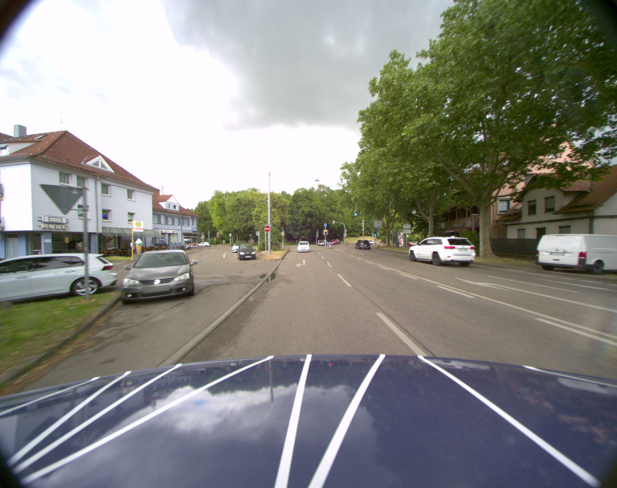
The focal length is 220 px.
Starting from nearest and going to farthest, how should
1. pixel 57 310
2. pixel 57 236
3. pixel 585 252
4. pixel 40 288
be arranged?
1. pixel 57 310
2. pixel 40 288
3. pixel 585 252
4. pixel 57 236

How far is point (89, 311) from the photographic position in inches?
212

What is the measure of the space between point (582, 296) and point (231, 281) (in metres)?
12.2

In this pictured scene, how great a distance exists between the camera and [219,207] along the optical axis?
7912cm

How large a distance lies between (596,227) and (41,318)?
28563 mm

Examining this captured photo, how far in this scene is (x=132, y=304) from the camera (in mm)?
5559

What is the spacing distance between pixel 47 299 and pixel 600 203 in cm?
2959

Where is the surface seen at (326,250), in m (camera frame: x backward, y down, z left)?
(-31.12, 0.63, -2.42)

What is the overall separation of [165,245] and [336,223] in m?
46.4

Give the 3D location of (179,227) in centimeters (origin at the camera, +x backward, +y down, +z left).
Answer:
(-4390, -374, 2630)

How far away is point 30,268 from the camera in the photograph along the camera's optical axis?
6.33 metres

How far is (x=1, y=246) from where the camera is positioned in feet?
65.9

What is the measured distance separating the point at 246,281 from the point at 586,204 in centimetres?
2413

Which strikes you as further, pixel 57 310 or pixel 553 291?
pixel 553 291

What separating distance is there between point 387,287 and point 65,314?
8820 mm

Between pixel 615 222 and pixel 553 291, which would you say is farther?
pixel 615 222

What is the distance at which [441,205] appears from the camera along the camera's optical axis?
1078 inches

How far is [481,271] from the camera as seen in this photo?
11298mm

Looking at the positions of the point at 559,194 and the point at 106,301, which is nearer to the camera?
the point at 106,301

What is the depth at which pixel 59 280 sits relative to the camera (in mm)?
6608

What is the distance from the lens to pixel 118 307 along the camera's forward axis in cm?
573

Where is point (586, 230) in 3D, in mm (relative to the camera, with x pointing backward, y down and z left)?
(-15950, -1177, -20343)

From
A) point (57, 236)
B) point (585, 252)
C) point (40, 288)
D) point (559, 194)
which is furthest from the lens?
point (57, 236)
